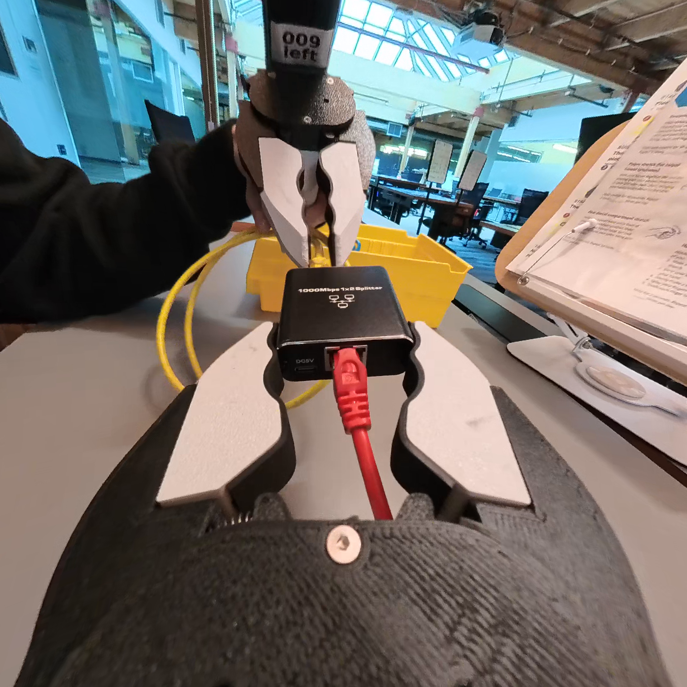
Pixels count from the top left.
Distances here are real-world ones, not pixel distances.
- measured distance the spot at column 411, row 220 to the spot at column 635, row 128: 4.741 m.
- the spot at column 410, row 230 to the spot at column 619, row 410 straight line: 3.994 m.
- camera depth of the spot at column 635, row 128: 0.329 m.
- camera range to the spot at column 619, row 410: 0.329 m.
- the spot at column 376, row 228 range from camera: 0.541 m.
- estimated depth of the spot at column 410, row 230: 3.933 m.
